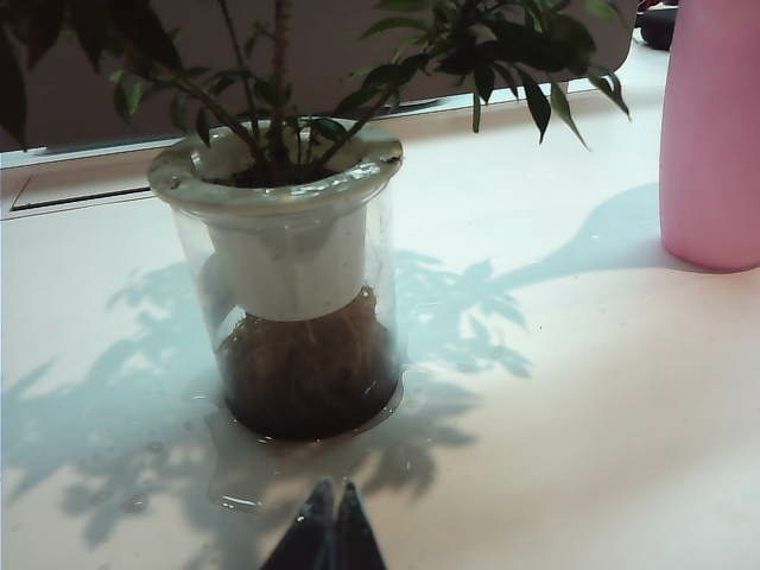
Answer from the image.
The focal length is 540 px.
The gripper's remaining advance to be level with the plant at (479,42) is 15 cm.
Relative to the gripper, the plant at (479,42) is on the right.
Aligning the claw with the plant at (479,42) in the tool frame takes 4 cm to the right and 6 cm up.
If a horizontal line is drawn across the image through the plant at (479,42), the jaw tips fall below it.
